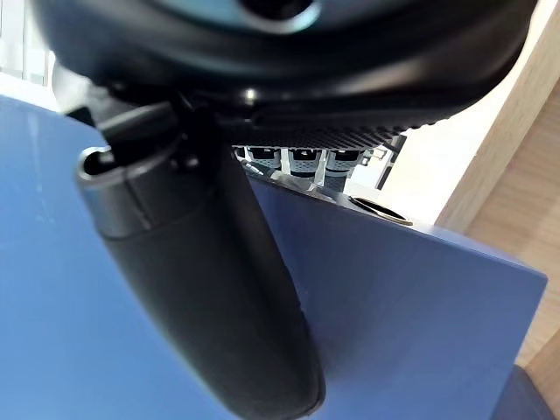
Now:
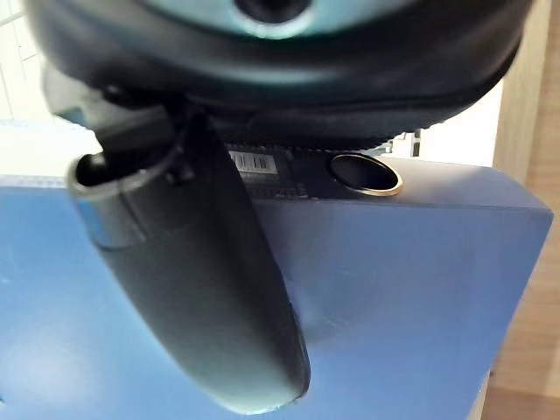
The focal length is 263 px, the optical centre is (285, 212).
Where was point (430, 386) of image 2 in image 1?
out of view
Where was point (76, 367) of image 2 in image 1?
out of view
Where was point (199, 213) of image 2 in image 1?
on the gripper
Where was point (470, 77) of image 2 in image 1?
on the gripper
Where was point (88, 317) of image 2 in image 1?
out of view
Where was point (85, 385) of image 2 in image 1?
out of view
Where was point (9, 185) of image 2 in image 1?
out of view
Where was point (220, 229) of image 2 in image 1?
on the gripper
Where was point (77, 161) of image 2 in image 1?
on the gripper
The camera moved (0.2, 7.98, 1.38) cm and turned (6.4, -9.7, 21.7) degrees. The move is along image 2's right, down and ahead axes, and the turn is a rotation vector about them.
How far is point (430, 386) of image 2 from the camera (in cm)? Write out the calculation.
Match in image 1: out of view, so can't triangulate
Depth by eye ≈ 12.7 cm
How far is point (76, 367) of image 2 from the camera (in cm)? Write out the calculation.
Match in image 1: out of view, so can't triangulate
Depth by eye ≈ 10.0 cm
